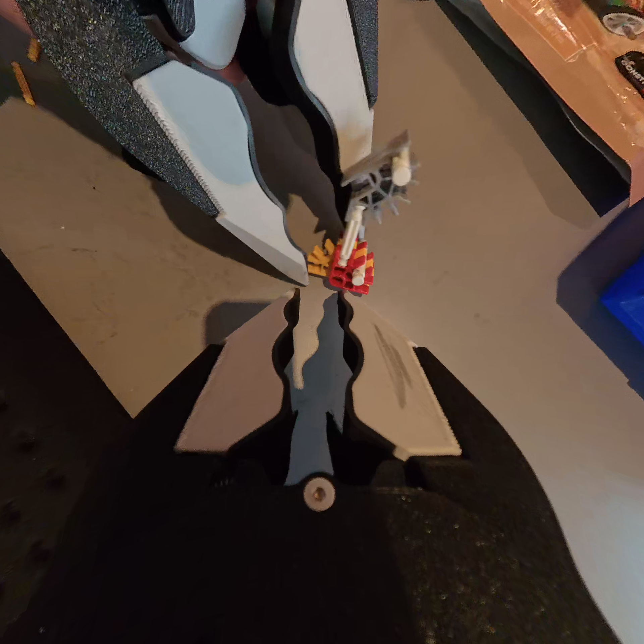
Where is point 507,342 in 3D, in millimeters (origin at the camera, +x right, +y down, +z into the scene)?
(113, 12, 164)

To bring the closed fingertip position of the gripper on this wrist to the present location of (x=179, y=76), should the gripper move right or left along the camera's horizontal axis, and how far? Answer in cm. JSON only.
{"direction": "left", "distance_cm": 4.1}

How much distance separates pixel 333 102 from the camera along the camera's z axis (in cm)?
10.1

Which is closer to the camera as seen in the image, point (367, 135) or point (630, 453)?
point (367, 135)

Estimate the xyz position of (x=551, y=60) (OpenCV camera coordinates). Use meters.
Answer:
(0.137, -0.155, 0.161)

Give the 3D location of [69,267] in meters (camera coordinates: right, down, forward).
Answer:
(-0.143, -0.031, 0.152)

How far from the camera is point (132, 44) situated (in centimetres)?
6.9

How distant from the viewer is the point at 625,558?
0.155 metres

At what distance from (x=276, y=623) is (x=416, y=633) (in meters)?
0.019

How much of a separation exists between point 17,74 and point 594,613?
1.030 ft

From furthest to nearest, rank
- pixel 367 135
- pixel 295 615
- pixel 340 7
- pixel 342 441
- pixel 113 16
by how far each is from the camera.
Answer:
pixel 342 441, pixel 367 135, pixel 340 7, pixel 113 16, pixel 295 615

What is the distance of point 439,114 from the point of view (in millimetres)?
177

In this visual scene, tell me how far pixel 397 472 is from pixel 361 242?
112 mm

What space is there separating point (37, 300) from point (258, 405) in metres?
0.161

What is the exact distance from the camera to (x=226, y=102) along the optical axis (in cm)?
8.5

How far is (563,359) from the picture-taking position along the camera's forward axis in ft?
0.542

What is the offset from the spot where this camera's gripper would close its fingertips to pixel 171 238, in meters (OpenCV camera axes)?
(-0.089, -0.034, 0.006)

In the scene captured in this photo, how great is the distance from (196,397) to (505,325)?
17.4cm

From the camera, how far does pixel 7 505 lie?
0.120 m

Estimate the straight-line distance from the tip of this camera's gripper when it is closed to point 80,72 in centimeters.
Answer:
11.5

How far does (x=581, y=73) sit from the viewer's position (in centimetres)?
15.9

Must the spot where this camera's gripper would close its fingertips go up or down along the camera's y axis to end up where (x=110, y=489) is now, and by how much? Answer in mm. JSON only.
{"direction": "down", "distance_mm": 49}

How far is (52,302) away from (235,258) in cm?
10.2

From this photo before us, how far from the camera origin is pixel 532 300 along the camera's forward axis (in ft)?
0.552

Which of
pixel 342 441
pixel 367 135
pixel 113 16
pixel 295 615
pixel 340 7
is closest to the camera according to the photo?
pixel 295 615

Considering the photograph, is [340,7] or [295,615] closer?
[295,615]

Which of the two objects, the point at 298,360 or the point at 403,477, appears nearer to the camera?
the point at 403,477
